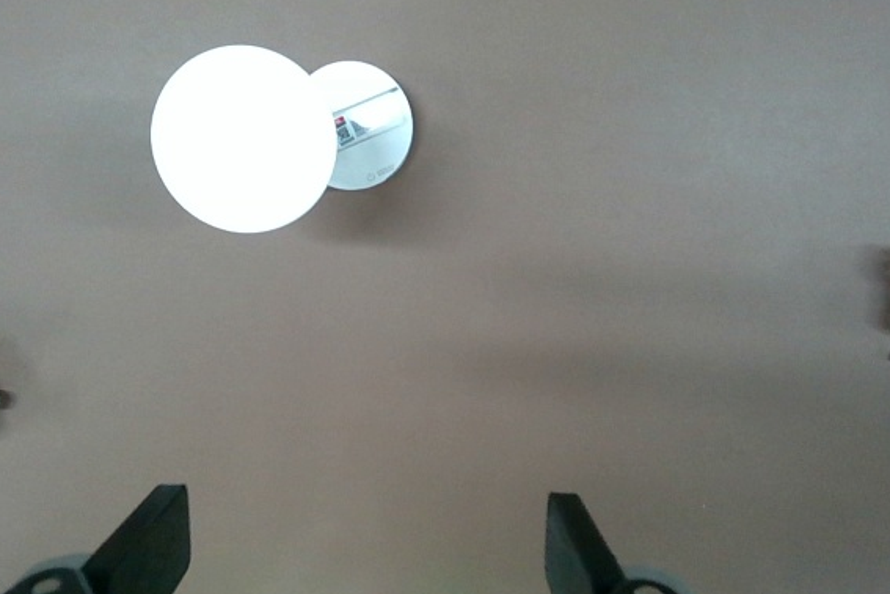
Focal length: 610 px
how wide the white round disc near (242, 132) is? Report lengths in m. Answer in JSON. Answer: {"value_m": 0.116}
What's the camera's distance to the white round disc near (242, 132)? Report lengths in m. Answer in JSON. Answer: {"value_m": 0.387}
